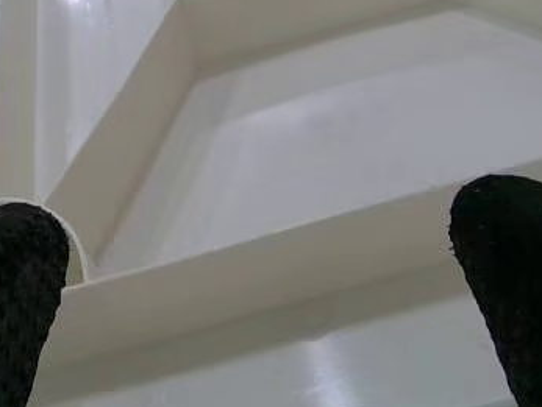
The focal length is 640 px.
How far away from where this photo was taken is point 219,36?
21.0 cm

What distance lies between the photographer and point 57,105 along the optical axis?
21.9 centimetres

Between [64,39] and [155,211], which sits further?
[64,39]

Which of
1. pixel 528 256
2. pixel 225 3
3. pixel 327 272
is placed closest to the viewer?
pixel 528 256

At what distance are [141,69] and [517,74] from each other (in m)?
0.111

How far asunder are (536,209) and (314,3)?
0.142 m

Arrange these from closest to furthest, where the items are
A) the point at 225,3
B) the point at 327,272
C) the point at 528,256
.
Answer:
the point at 528,256 → the point at 327,272 → the point at 225,3

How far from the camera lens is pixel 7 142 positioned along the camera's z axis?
0.194m

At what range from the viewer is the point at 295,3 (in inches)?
8.19

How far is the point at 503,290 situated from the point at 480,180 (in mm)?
18

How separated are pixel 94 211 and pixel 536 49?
14.0 cm

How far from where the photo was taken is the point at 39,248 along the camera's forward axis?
8.8cm

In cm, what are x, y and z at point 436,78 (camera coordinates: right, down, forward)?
(5.0, -3.8, 19.4)

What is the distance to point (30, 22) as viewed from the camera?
24.7 cm

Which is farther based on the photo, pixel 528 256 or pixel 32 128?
pixel 32 128

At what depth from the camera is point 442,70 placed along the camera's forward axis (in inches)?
7.72

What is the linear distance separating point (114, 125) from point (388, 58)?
0.090 metres

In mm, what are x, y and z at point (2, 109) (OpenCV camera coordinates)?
(-88, -31, 200)

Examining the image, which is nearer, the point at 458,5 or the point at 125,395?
the point at 125,395

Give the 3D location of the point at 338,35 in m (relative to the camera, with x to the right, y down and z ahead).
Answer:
(0.023, -0.057, 0.214)

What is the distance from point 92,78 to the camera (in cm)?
22.4

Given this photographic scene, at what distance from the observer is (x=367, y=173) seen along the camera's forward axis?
0.583 feet

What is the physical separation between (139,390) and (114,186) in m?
0.059
